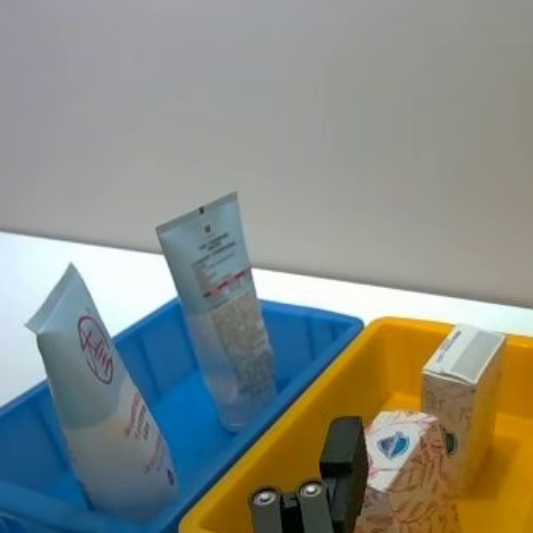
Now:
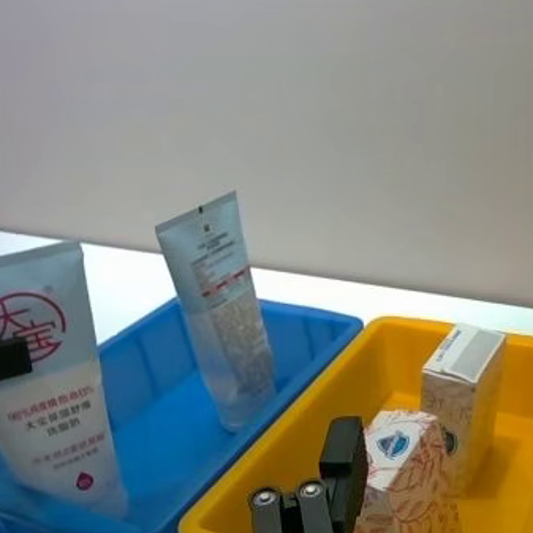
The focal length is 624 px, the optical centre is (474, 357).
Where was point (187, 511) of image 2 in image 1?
[188, 511]
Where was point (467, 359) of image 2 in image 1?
[467, 360]
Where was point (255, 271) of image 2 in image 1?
[256, 271]
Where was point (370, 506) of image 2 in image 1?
[371, 507]
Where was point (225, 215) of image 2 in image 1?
[226, 216]
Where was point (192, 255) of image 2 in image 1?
[193, 256]
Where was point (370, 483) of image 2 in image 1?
[371, 483]
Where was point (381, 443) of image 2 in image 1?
[382, 444]
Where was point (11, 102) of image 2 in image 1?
[12, 102]
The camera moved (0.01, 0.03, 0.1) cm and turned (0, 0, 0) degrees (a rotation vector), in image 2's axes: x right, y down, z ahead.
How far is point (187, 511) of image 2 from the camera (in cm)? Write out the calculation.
Same point in image 1: (188, 511)
Lens distortion: small
Corrected for the turn = (188, 511) rotated by (0, 0, 0) degrees = (188, 511)
Disparity in x = 188 - 187 = 1 px, too small to triangulate
Depth by eye ≈ 32.4 cm
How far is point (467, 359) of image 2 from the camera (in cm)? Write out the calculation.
Same point in image 1: (467, 360)
Lens distortion: small
Corrected for the turn = (467, 360) rotated by (0, 0, 0) degrees = (467, 360)
Disparity in y = 360 - 359 = 1 px, too small to triangulate
Depth by eye ≈ 36.2 cm
